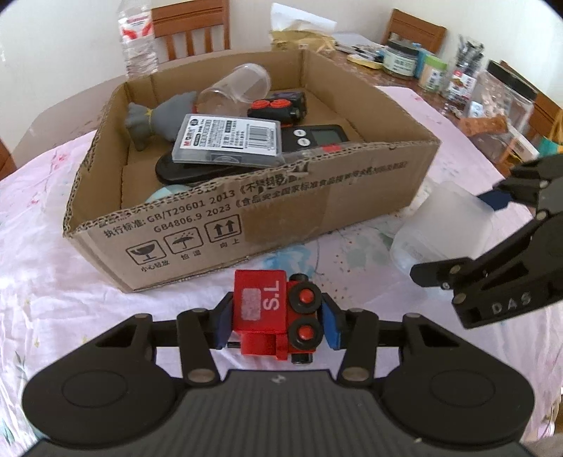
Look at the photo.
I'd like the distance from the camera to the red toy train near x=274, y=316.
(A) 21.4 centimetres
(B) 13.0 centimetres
B
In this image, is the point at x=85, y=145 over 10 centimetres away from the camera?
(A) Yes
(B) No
A
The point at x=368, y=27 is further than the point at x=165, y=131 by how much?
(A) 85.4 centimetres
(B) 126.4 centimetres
A
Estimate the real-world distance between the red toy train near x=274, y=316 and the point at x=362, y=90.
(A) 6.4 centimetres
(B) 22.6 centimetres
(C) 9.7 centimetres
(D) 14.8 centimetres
B
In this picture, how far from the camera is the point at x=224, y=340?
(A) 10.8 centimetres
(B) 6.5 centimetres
A
